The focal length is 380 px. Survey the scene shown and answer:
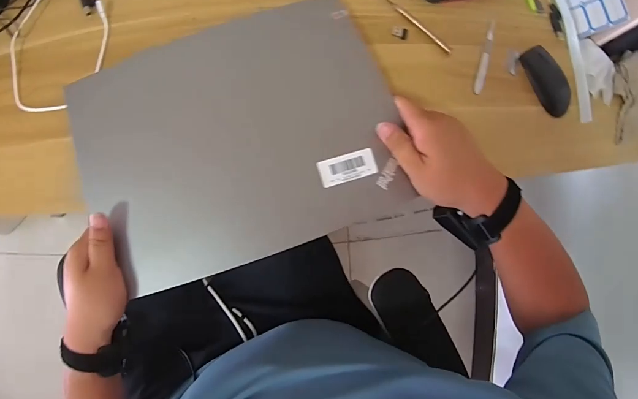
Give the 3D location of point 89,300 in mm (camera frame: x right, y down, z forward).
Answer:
(-200, 97, 286)

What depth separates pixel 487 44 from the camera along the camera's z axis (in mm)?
439

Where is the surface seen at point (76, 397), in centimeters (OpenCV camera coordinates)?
(-22.3, 20.6, 28.0)

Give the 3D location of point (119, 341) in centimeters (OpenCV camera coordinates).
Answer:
(-19.2, 14.9, 32.4)

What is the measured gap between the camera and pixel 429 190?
0.353 m

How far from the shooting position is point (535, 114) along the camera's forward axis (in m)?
0.437

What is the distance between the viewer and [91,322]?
28.6cm

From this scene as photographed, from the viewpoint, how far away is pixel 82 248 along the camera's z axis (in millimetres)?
299

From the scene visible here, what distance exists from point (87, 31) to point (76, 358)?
386mm

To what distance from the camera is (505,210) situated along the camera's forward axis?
34.5cm

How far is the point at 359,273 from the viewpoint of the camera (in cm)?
110.4

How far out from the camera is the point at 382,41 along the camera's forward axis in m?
0.417

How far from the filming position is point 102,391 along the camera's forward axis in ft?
0.958
